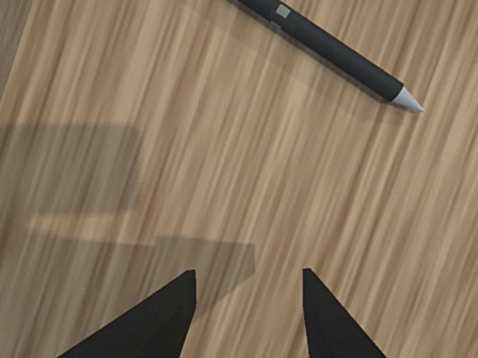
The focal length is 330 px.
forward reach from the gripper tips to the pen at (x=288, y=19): 3.4cm.
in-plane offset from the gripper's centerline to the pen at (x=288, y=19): Right by 1.6cm, up by 10.9cm.
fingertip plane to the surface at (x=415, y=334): 4.6cm.
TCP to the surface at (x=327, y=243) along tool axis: 4.5cm.
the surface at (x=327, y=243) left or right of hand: Right.
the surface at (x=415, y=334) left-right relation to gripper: Right.
